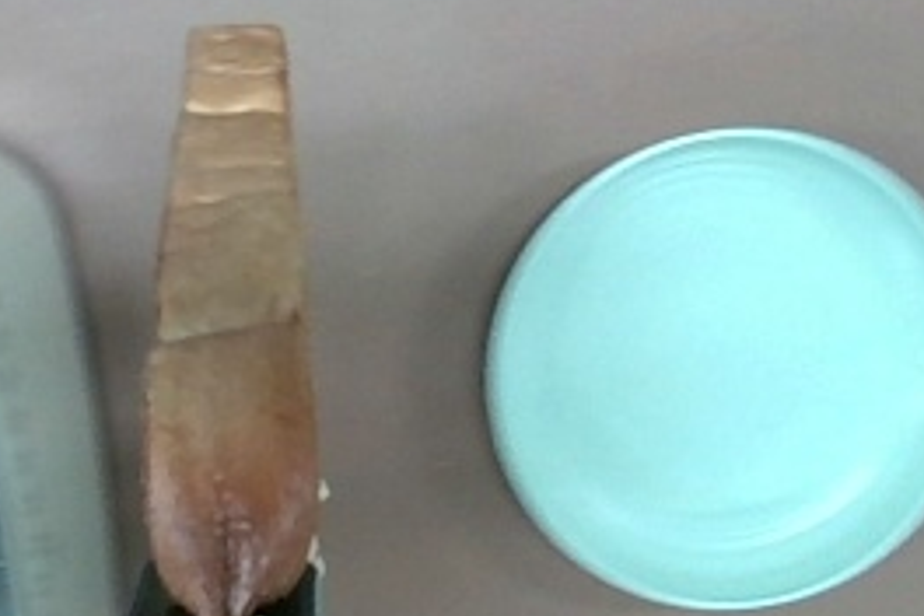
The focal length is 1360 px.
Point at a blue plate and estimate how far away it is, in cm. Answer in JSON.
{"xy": [736, 330], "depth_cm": 56.6}
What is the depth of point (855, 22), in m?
0.563
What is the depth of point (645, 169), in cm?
55.6
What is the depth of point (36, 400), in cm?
46.3
